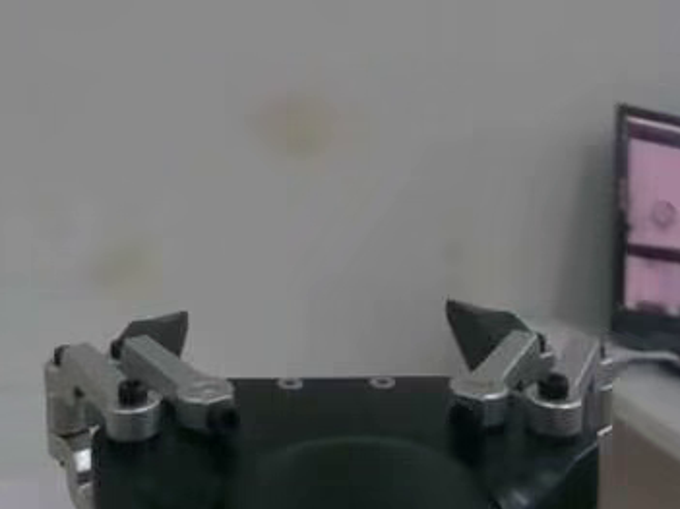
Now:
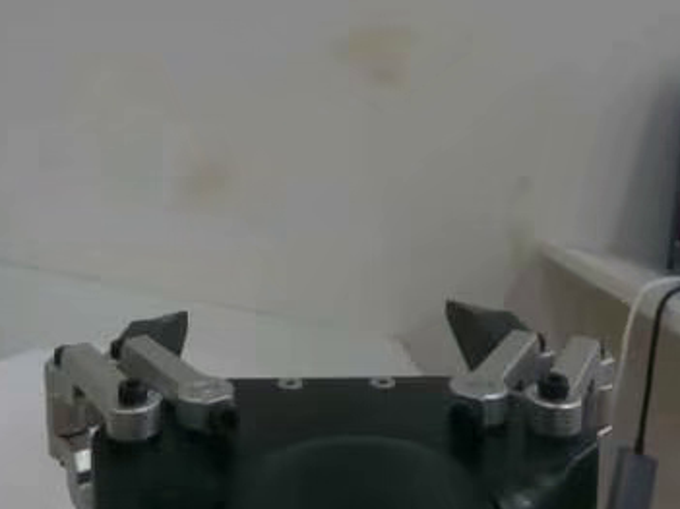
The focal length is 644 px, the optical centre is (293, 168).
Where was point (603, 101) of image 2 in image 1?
[533, 161]
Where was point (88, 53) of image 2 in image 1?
out of view
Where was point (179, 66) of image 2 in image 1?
[84, 150]
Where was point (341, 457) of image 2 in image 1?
on the gripper
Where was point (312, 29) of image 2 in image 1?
[226, 104]
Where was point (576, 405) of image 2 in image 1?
on the gripper
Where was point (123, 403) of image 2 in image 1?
on the gripper
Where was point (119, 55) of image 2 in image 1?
[18, 141]
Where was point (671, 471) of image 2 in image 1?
out of view
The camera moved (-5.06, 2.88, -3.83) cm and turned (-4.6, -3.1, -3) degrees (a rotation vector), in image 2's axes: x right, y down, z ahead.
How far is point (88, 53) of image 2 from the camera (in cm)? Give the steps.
Match in image 1: out of view, so can't triangulate
Depth by eye ≈ 69.0 cm
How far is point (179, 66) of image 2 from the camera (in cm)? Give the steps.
Match in image 1: (84, 150)
Lens distortion: small
Corrected for the turn = (84, 150) rotated by (4.6, 3.1, 3) degrees = (123, 89)
Disparity in x = 123 - 179 = -56 px
Pixels from centre = 123 - 293 = -170 px
Depth = (focal length * move right - pixels from centre * move ahead) / disparity = (644 * (-5.06) - (-170) * (-3.83)) / (-56) = (-3258.64 - 651.1) / (-56) = -3909.74 / (-56) = 69.8 cm
